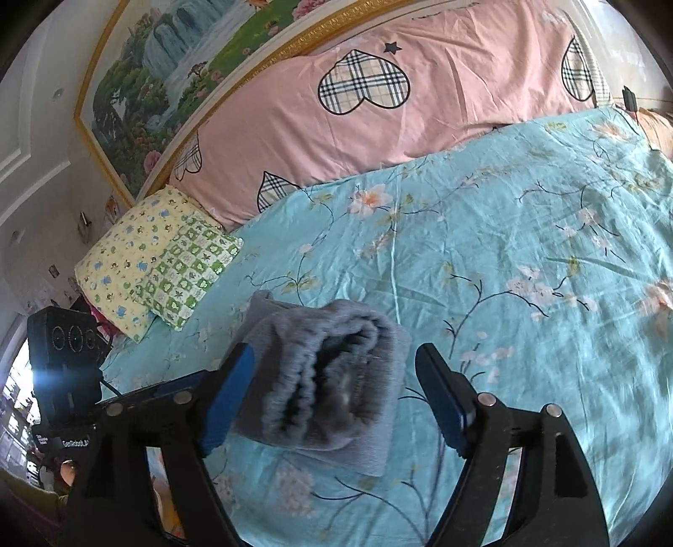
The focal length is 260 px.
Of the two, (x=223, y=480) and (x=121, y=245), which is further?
(x=121, y=245)

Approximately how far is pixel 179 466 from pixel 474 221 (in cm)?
36.2

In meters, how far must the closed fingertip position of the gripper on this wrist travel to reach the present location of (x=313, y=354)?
0.03

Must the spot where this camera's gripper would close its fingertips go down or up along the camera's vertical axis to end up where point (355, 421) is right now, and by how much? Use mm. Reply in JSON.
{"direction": "down", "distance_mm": 50}

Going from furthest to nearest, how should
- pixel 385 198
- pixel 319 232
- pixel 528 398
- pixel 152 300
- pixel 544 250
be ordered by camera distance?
1. pixel 152 300
2. pixel 319 232
3. pixel 385 198
4. pixel 544 250
5. pixel 528 398

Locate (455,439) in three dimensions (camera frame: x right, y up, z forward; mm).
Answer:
(40, -53, 66)

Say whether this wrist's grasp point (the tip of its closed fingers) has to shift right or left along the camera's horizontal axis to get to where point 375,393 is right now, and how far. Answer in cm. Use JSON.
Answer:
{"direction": "right", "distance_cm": 2.7}

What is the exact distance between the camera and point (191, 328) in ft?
1.88

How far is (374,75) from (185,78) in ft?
2.67

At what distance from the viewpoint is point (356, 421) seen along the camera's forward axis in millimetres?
137

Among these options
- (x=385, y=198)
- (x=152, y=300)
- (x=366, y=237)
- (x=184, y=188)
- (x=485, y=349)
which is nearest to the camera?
(x=485, y=349)

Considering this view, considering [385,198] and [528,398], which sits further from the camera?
[385,198]

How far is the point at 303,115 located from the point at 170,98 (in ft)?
2.57

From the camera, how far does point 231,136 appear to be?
61.3 centimetres

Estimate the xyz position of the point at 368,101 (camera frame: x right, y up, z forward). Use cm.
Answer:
(7.9, 40.1, 49.1)

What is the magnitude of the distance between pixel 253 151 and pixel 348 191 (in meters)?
0.29

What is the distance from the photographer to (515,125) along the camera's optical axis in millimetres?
383

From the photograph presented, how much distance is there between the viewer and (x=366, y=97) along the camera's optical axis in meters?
0.49

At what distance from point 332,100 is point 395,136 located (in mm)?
169

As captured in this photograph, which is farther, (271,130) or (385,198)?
(271,130)

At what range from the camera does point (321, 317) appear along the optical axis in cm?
16.5

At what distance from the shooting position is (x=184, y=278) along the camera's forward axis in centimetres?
66.9

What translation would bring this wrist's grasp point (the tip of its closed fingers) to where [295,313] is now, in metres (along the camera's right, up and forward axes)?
(-0.029, 0.011, 0.051)

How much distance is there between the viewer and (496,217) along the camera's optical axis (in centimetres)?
28.0

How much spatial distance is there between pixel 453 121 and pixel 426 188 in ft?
0.64

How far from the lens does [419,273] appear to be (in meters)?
0.30

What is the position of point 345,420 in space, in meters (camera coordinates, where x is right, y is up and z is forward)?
(0.007, -0.086, 0.139)
